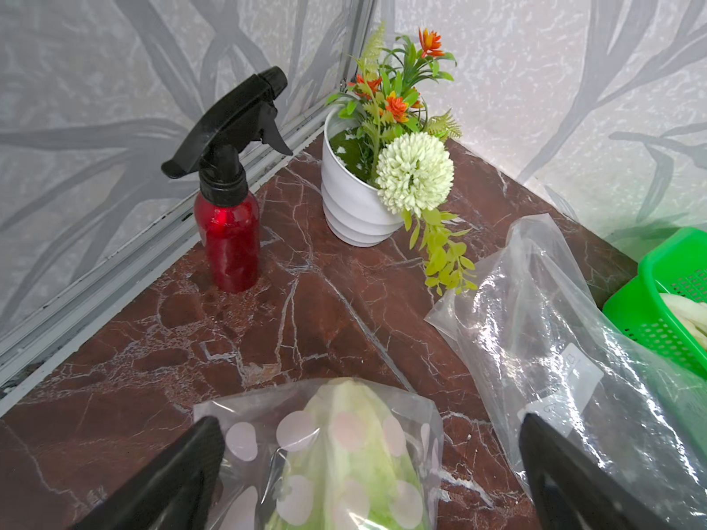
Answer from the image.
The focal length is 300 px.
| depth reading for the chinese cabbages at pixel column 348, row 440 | 0.198 m. |
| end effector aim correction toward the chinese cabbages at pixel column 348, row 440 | Left by 0.016 m, then down by 0.100 m. |
